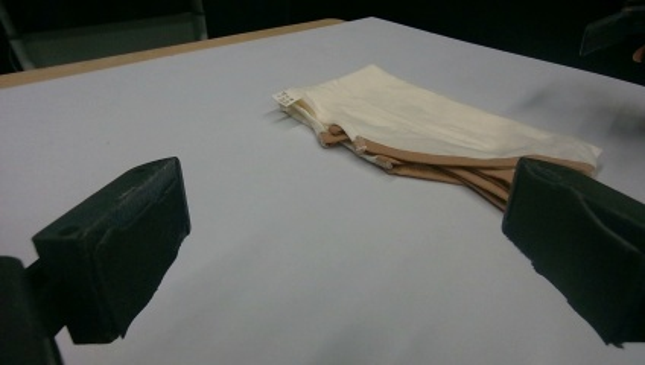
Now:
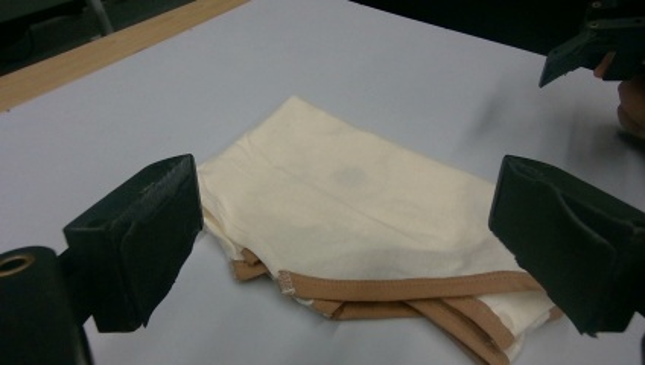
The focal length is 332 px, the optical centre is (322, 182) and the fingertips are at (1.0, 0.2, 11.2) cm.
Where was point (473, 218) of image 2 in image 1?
[512, 139]
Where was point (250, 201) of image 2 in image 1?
[335, 107]
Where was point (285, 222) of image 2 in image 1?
[361, 120]
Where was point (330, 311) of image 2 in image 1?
[391, 163]
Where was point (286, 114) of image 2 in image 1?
[366, 73]
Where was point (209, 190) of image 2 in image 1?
[308, 96]
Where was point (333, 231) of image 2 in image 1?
[398, 129]
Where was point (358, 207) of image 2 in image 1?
[418, 123]
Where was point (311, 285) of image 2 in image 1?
[378, 147]
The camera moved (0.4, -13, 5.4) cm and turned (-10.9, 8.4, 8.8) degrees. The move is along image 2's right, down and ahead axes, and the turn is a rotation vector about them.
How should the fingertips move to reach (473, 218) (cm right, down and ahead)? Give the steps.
Match in image 1: (512, 139)
Lens distortion: small
Without the rotation = (512, 139) rotated by (10.9, -8.4, -8.8) degrees = (446, 53)
Parallax in y = 53 − 218 = -165 px
Pixels from centre = 53 − 182 = -129 px
Depth = (focal length × move down − pixels from centre × move ahead) / parallax = (332 × (-13) − (-129) × 5.4) / (-165) = (-4316 − (-696.6)) / (-165) = -3619.4 / (-165) = 21.9 cm
Right of the camera = (x − centre x) × depth / focal length = (473 − 322) × 21.9 / 332 = 10.0 cm
Down from the camera = (y − centre y) × depth / focal length = (218 − 182) × 21.9 / 332 = 2.4 cm
Offset = (right, down, depth) − fingertips = (10.0, 2.4, 21.9) − (1.0, 0.2, 11.2) = (9.0, 2.2, 10.7) cm
Between the fingers? no
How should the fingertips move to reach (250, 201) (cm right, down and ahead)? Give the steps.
Match in image 1: (335, 107)
Lens distortion: small
Without the rotation = (335, 107) rotated by (10.9, -8.4, -8.8) degrees = (268, 39)
Parallax in y = 39 − 201 = -162 px
Pixels from centre = 39 − 182 = -143 px
Depth = (focal length × move down − pixels from centre × move ahead) / parallax = (332 × (-13) − (-143) × 5.4) / (-162) = (-4316 − (-772.2)) / (-162) = -3543.8 / (-162) = 21.9 cm
Right of the camera = (x − centre x) × depth / focal length = (250 − 322) × 21.9 / 332 = -4.7 cm
Down from the camera = (y − centre y) × depth / focal length = (201 − 182) × 21.9 / 332 = 1.3 cm
Offset = (right, down, depth) − fingertips = (-4.7, 1.3, 21.9) − (1.0, 0.2, 11.2) = (-5.7, 1.1, 10.7) cm
Between the fingers? no
